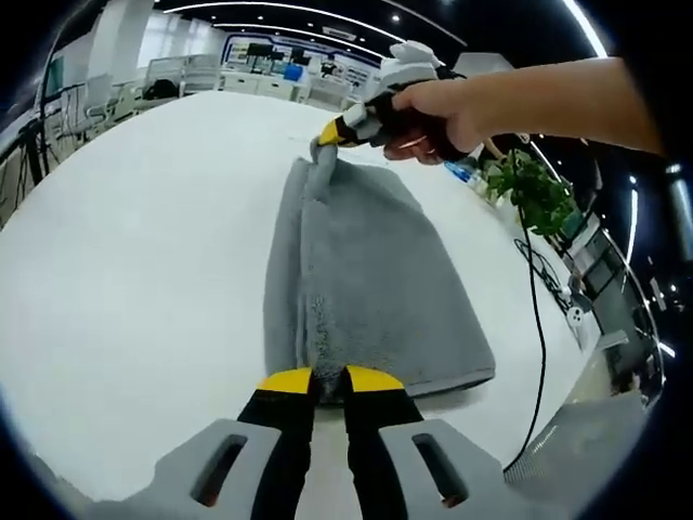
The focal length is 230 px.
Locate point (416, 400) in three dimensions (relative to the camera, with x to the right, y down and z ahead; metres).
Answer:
(0.055, 0.099, 0.141)

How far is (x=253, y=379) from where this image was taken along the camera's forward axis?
11.6 centimetres

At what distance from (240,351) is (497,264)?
0.443 m

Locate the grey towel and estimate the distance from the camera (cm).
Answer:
(363, 276), 16.9 cm

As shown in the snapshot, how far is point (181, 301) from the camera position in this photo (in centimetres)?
12.8

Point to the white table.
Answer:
(130, 239)

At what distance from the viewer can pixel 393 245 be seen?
0.696 ft

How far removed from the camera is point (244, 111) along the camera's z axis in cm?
49.6

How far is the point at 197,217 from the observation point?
18.3cm

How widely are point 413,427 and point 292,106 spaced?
947mm

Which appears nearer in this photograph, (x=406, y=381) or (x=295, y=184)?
(x=406, y=381)

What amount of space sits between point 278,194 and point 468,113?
22.3 centimetres

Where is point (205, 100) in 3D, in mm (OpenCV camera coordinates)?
(-448, -546, 514)

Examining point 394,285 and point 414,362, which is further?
point 394,285

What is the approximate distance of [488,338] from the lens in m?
0.215

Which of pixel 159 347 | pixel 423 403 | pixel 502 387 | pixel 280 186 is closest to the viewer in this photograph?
pixel 159 347

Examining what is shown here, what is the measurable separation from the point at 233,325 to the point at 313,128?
22.36 inches

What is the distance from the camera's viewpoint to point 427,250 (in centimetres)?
22.3

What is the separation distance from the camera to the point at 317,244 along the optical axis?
0.180 m
